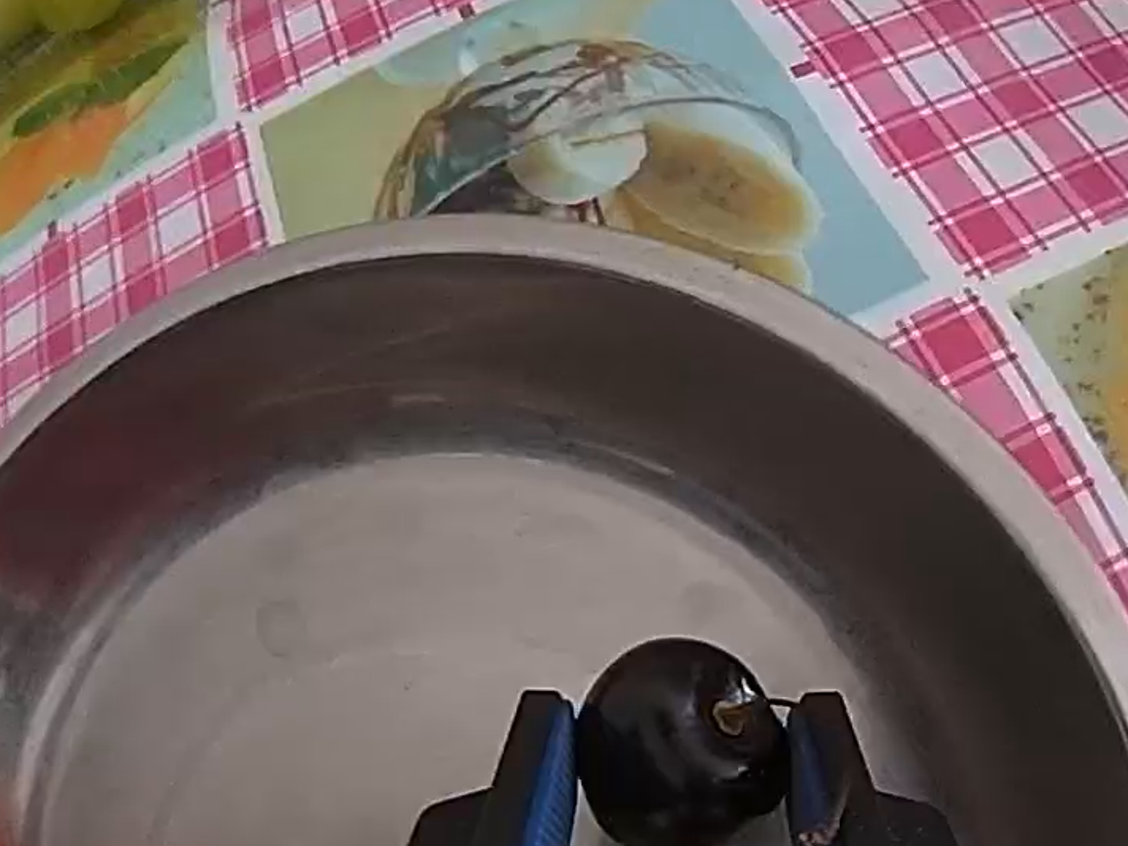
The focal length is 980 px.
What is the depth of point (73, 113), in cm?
23.7
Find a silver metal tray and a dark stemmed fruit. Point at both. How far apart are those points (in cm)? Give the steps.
Silver metal tray: at (249, 594), depth ≈ 17.0 cm
Dark stemmed fruit: at (680, 737), depth ≈ 11.3 cm
Gap in the image plane ≈ 8.0 cm
Depth gap = 17.0 − 11.3 = 5.7 cm
Total distance = √(gap in the image plane² + depth gap²) = √(8.0² + 5.7²) = 9.8 cm
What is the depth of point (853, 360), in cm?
13.5
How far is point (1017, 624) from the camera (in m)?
0.124
